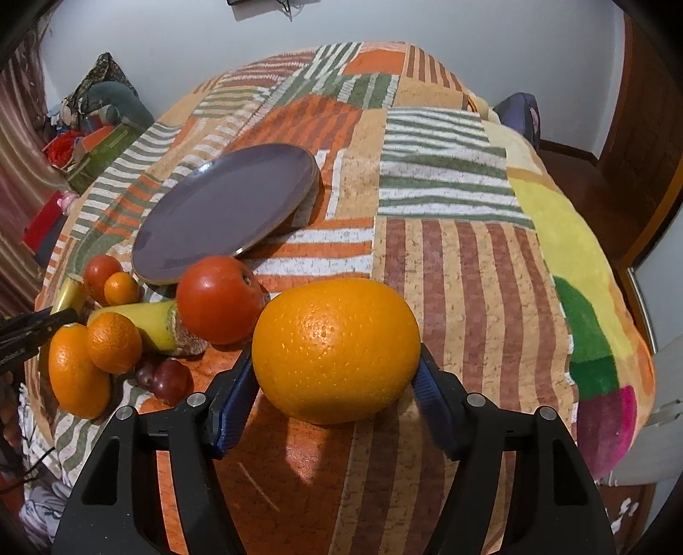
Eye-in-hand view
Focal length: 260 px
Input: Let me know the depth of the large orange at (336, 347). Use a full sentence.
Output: Along the camera's viewing axis, the large orange at (336, 347) is 0.077 m out.
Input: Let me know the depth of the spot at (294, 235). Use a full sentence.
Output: Along the camera's viewing axis, the spot at (294, 235) is 0.178 m out.
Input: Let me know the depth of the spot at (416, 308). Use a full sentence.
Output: Along the camera's viewing axis, the spot at (416, 308) is 0.140 m out.
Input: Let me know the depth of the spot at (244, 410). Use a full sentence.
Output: Along the camera's viewing axis, the spot at (244, 410) is 0.081 m out.
